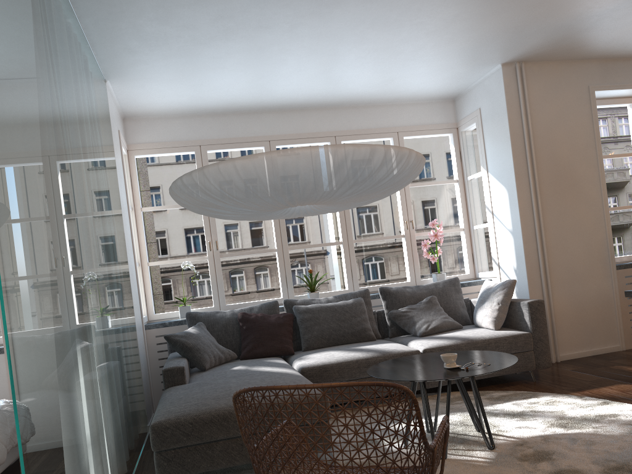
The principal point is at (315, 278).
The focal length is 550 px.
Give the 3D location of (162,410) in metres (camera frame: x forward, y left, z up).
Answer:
(3.04, 0.86, -0.74)

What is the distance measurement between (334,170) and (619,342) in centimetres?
402

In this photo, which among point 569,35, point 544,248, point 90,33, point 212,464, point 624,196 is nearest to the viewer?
point 212,464

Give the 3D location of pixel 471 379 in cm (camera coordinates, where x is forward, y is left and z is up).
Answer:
(308, -88, -57)

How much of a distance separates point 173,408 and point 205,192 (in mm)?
1212

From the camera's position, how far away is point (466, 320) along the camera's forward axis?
16.8ft

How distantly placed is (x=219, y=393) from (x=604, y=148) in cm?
5925

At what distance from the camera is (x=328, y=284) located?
58.6 metres

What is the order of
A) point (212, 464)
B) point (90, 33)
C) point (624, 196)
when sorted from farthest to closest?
point (624, 196), point (90, 33), point (212, 464)

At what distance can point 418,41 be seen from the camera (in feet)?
14.0

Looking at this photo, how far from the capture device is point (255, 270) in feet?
197

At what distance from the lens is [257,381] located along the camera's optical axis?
3.47 meters

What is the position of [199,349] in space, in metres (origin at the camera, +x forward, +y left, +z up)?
(4.25, 0.91, -0.56)

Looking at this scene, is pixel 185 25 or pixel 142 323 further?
pixel 142 323

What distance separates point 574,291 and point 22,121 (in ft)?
15.6

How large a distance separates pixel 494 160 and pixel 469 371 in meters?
3.12

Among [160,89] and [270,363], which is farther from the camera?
[160,89]

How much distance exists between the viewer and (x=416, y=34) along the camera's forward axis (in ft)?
13.6

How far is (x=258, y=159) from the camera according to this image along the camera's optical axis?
8.12 ft

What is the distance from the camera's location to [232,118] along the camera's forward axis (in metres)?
5.45

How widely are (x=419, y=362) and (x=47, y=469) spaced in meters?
2.13

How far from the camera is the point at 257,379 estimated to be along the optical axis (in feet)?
11.6

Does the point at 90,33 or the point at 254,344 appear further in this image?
the point at 254,344
